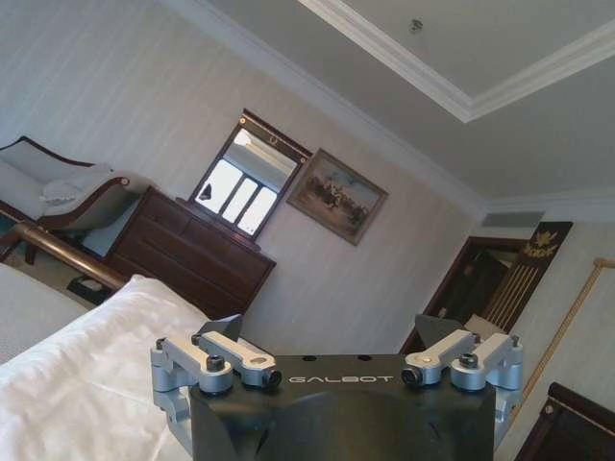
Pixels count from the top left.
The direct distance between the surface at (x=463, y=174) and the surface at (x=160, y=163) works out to 2.7 meters.
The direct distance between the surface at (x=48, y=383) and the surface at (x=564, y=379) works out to 2.4 meters.
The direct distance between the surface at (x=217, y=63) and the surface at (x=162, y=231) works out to 1.6 meters.
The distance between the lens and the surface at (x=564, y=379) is 2.1 meters.
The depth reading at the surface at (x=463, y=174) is 3.5 meters.
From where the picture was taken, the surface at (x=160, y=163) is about 3.3 meters away.
